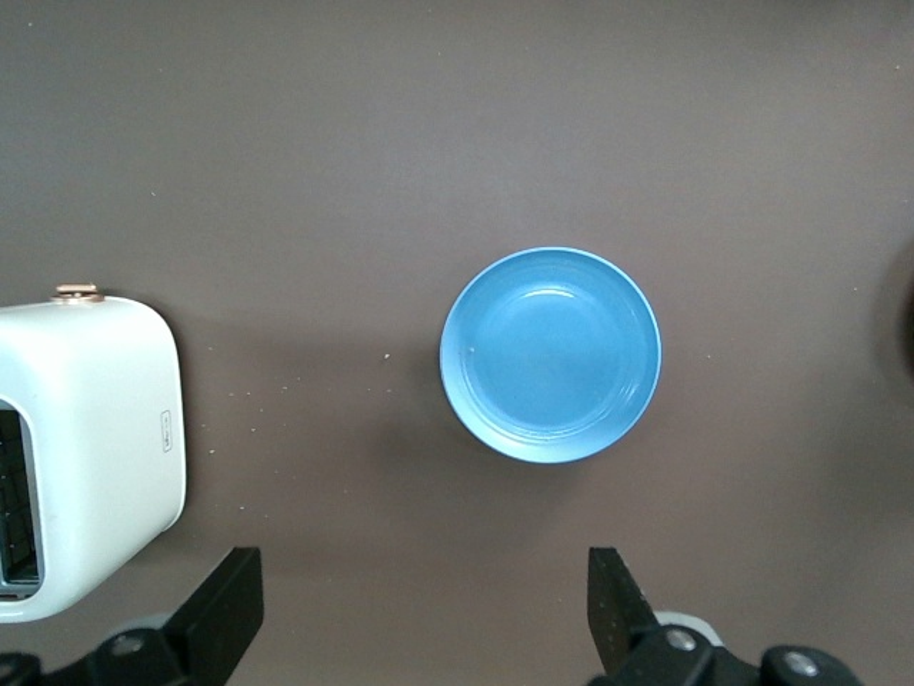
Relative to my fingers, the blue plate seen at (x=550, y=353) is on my right.
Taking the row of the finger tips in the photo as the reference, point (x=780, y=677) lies below it.
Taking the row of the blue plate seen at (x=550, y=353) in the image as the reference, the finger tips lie below it.
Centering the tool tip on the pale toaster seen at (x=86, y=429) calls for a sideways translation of 257 mm to the left.
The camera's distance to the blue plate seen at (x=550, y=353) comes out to 515 mm.
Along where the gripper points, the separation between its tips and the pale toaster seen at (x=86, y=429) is 225 mm.
